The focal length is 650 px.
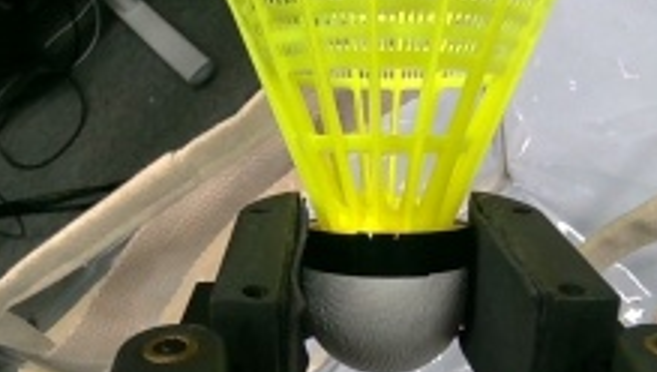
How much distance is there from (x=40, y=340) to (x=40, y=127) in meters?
1.542

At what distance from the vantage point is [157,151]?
1.419m

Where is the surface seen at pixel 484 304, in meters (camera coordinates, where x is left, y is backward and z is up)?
(-0.022, -0.090, -0.017)

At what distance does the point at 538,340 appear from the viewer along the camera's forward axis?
7.3 cm

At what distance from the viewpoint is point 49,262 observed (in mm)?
170

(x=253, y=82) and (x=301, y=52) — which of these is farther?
(x=253, y=82)

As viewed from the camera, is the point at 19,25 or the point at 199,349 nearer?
the point at 199,349

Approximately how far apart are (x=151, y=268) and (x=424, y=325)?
0.145m

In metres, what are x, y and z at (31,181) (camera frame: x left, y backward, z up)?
(0.685, -1.524, 0.008)

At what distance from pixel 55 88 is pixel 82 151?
241mm

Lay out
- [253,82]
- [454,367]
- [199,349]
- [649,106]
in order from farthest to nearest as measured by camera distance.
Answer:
[253,82]
[649,106]
[454,367]
[199,349]

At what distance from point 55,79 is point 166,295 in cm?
160.2

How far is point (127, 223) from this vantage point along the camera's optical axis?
0.171 meters

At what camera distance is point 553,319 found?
0.238 feet

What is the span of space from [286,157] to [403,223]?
15.0cm

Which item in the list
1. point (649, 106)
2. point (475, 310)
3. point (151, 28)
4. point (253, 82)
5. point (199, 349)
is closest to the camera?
point (199, 349)

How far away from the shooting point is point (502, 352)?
0.272 feet

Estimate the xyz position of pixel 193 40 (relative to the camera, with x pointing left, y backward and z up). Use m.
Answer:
(0.309, -1.543, 0.331)

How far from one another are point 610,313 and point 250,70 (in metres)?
1.394

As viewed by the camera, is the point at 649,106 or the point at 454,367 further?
the point at 649,106

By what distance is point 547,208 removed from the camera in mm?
341

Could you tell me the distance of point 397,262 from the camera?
8.7cm

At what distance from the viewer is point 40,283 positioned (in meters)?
0.173
